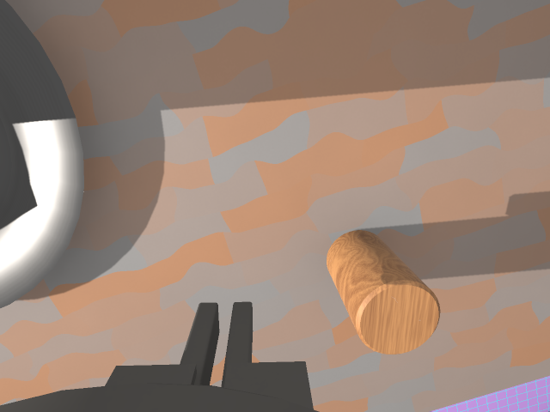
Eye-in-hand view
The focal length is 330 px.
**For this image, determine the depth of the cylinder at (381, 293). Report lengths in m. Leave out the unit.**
0.110

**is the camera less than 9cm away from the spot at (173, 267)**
no

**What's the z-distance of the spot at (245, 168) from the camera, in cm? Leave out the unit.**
14.5

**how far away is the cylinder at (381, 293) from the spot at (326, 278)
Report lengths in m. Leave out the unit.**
0.055

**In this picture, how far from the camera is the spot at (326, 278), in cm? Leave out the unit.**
16.3

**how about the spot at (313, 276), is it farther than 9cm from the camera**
yes

